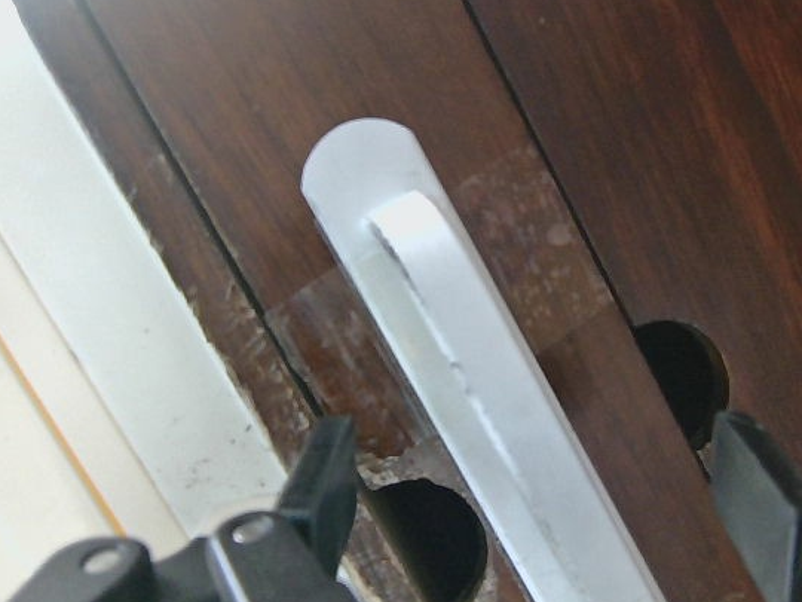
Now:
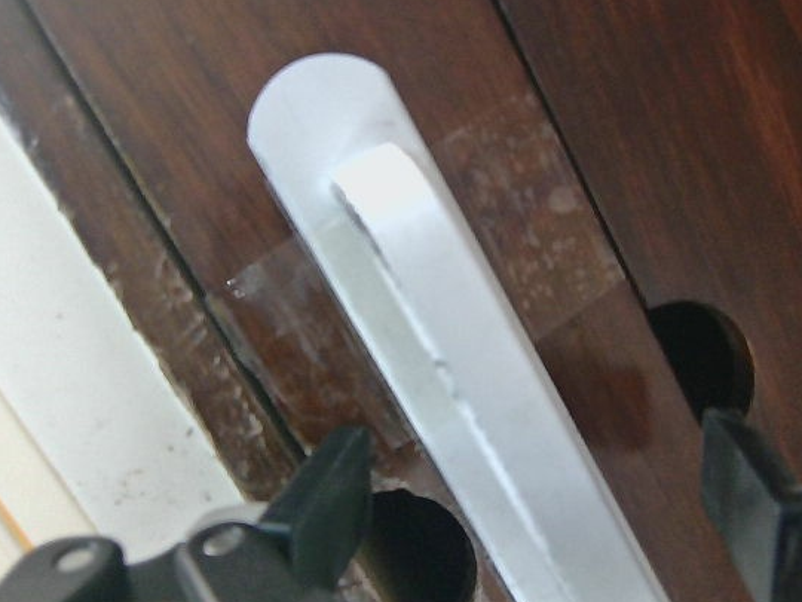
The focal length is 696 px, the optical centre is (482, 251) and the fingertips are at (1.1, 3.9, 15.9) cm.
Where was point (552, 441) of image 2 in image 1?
[547, 430]
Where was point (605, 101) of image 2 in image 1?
[594, 152]
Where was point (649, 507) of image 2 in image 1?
[636, 498]
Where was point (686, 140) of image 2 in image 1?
[665, 183]
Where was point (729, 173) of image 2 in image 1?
[703, 211]
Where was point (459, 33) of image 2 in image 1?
[472, 99]
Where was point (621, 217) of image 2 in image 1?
[609, 249]
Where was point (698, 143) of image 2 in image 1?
[675, 186]
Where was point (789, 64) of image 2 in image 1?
[753, 119]
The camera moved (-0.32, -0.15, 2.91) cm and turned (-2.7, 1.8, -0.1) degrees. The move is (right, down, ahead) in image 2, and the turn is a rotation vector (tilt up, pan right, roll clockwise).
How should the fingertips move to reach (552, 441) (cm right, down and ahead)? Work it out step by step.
Same point in image 1: (547, 430)
Lens distortion: small
With the camera's turn undone = (547, 430) rotated by (2.7, -1.8, 0.1) degrees = (524, 395)
Disparity in y = 395 - 441 = -46 px
Pixels from centre = 395 - 251 = 144 px
Depth = (focal length * move down - pixels from centre * move ahead) / disparity = (696 * (-0.15) - 144 * 2.91) / (-46) = (-104.4 - 419.04) / (-46) = -523.44 / (-46) = 11.4 cm
Right of the camera = (x - centre x) * depth / focal length = (552 - 482) * 11.4 / 696 = 1.1 cm
Down from the camera = (y - centre y) * depth / focal length = (441 - 251) * 11.4 / 696 = 3.1 cm
Offset = (right, down, depth) - fingertips = (1.1, 3.1, 11.4) - (1.1, 3.9, 15.9) = (0.0, -0.8, -4.5) cm
Would the fingertips close on that exact spot? maybe
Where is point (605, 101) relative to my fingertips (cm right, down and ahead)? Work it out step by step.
Same point in image 1: (594, 152)
Lens distortion: small
With the camera's turn undone = (594, 152) rotated by (2.7, -1.8, 0.1) degrees = (573, 119)
Disparity in x = 573 - 605 = -32 px
Pixels from centre = 573 - 482 = 91 px
Depth = (focal length * move right - pixels from centre * move ahead) / disparity = (696 * (-0.32) - 91 * 2.91) / (-32) = (-222.72 - 264.81) / (-32) = -487.53 / (-32) = 15.2 cm
Right of the camera = (x - centre x) * depth / focal length = (605 - 482) * 15.2 / 696 = 2.7 cm
Down from the camera = (y - centre y) * depth / focal length = (101 - 251) * 15.2 / 696 = -3.3 cm
Offset = (right, down, depth) - fingertips = (2.7, -3.3, 15.2) - (1.1, 3.9, 15.9) = (1.6, -7.2, -0.7) cm
Would the fingertips close on that exact spot? no
